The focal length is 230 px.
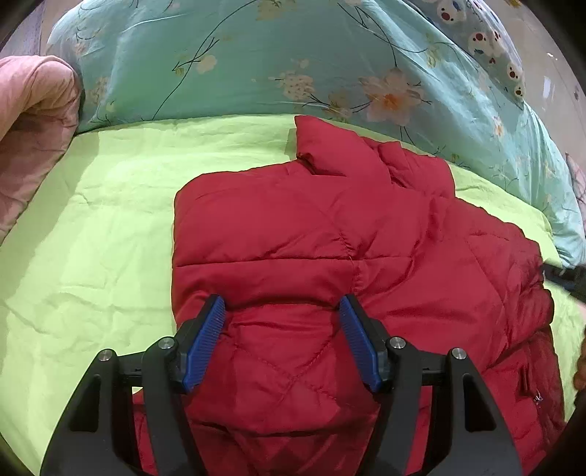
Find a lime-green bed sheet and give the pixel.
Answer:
(92, 238)

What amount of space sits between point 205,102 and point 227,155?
0.363 ft

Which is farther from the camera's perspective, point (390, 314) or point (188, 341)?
point (390, 314)

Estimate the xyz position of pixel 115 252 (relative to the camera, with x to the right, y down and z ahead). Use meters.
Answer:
(-0.163, 0.013, 0.179)

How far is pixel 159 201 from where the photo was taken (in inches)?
8.70

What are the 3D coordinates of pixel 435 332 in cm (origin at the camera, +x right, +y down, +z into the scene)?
(8.7, 5.3, 9.8)

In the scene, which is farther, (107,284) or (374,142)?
(374,142)

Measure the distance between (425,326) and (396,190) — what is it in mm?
106

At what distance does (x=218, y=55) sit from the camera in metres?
0.230

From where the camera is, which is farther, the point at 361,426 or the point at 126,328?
the point at 126,328

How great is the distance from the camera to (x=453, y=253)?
0.127m

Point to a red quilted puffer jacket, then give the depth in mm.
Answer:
(330, 238), 127 mm

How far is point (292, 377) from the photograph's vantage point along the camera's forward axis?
0.093 meters

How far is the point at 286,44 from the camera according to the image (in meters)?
0.222

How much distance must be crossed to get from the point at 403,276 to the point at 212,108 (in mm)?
336

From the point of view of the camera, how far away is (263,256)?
0.394 ft

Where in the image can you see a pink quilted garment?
(33,128)

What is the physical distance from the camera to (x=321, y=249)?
123 millimetres

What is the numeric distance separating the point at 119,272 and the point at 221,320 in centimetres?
13.4

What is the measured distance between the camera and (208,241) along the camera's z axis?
12.5 cm

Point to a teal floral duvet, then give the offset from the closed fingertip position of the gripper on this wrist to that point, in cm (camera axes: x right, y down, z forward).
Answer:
(256, 66), offset (-3.5, -27.7, 11.8)
